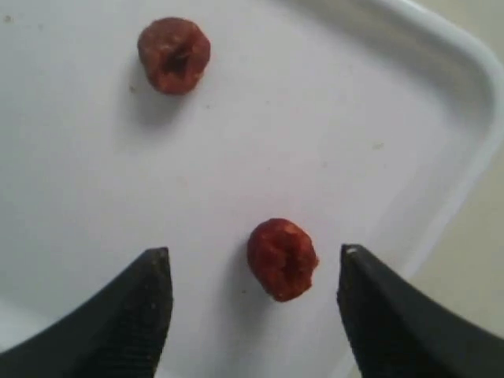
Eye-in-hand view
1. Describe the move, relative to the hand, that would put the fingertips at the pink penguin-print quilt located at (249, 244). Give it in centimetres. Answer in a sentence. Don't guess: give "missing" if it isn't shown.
missing
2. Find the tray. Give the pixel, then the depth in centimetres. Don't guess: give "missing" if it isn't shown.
(472, 75), 14.4 centimetres
